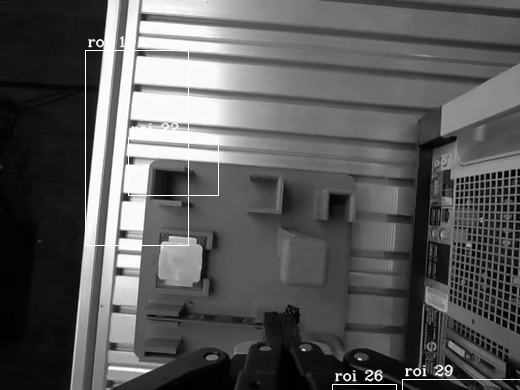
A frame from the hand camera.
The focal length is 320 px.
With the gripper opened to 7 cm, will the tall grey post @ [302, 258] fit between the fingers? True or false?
true
